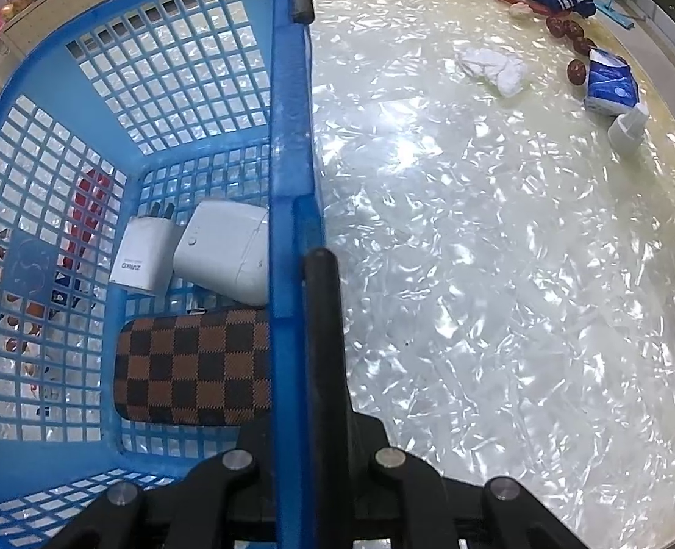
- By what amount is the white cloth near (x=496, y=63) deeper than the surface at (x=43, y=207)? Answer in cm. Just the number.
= 7.9
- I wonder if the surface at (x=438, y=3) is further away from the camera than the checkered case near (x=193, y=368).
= Yes
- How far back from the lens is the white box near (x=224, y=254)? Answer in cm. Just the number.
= 19.0
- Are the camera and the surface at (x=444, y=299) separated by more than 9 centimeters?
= Yes
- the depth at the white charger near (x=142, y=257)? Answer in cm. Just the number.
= 20.5
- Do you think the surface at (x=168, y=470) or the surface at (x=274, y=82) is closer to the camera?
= surface at (x=274, y=82)
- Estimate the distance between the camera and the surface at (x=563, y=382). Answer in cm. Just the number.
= 17.8
